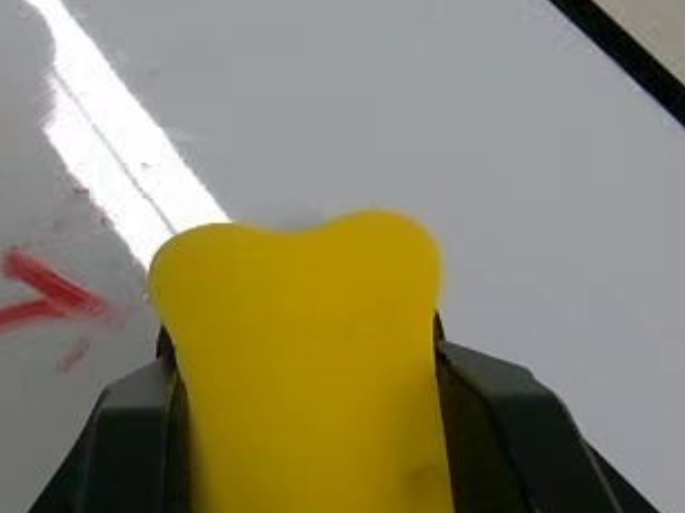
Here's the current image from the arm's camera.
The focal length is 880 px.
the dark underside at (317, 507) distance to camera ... 8.3 cm
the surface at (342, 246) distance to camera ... 10.2 cm
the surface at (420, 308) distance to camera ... 9.8 cm
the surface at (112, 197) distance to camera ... 13.3 cm
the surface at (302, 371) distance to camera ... 9.0 cm
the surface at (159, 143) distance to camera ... 13.6 cm
